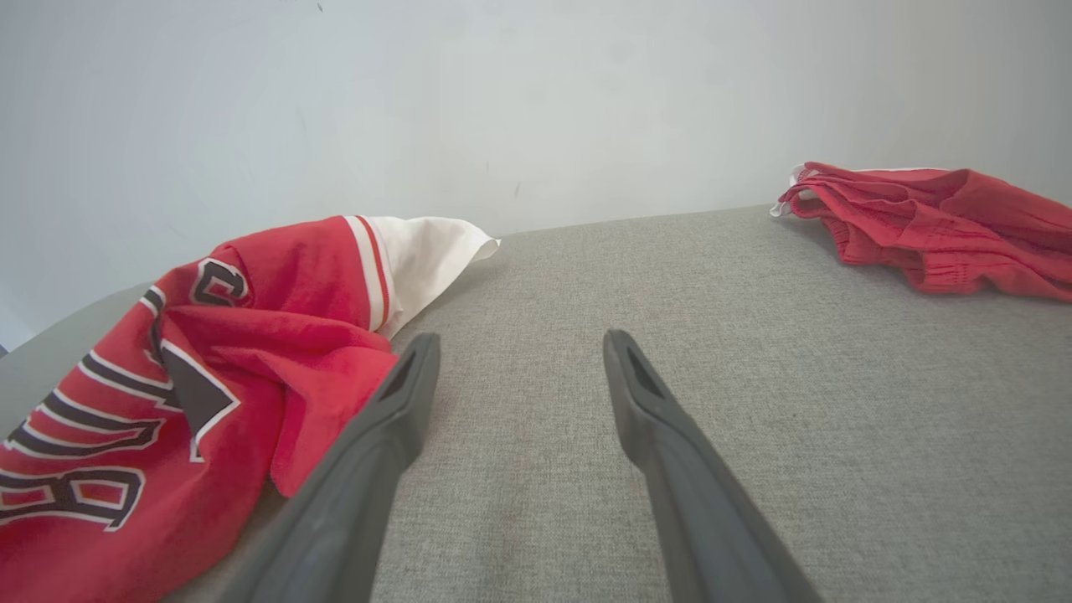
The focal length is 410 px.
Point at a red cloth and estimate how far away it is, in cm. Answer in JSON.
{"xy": [947, 224], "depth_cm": 21.5}
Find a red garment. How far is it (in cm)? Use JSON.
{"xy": [213, 394], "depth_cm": 16.4}
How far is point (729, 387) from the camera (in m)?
0.20
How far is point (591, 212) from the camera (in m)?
0.56
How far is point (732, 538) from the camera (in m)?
0.06
